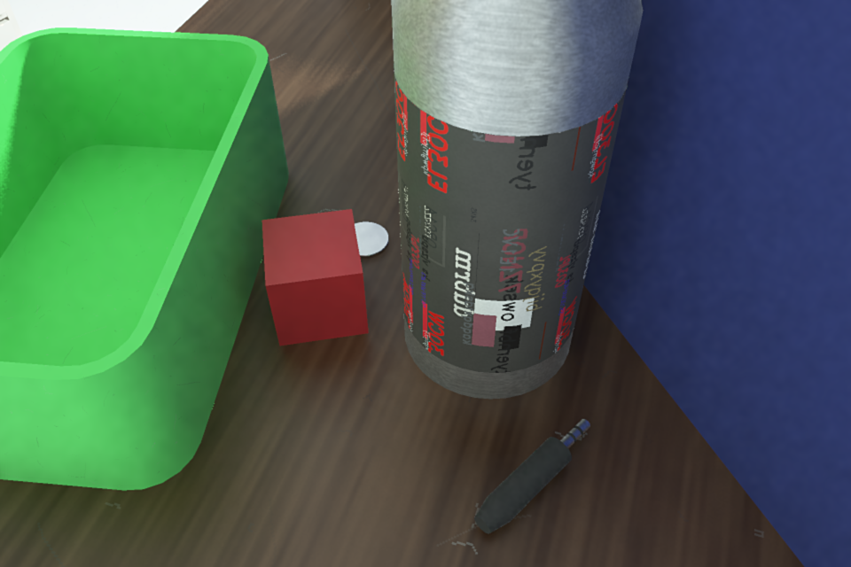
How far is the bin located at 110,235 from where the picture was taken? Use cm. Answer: 30.9 cm
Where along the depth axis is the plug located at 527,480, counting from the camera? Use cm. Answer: 22.8 cm
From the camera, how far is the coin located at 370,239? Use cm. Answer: 30.8 cm
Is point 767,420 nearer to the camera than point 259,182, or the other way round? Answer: point 767,420
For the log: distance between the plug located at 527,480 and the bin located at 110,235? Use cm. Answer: 19.3 cm
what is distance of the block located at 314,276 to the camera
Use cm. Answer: 25.4 cm
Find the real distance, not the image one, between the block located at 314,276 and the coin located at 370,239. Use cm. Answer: 5.8 cm
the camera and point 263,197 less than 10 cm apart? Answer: no
